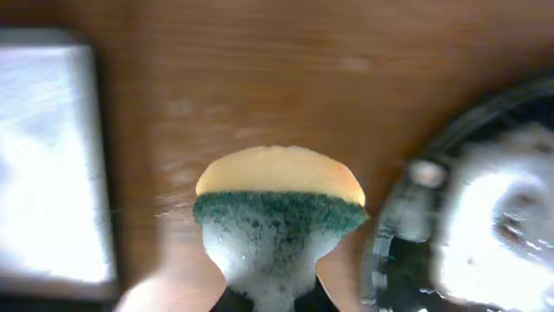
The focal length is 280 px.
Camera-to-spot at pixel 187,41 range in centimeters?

~24.1 cm

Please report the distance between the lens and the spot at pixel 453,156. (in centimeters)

~23.7 cm

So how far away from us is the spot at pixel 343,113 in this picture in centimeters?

~24.2 cm

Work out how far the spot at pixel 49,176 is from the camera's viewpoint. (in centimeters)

~26.9 cm

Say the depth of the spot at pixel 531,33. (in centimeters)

~21.8 cm

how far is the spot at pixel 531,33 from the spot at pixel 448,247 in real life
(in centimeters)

~18.7 cm

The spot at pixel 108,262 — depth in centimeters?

~28.4 cm

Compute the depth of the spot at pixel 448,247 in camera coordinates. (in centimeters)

~25.2 cm

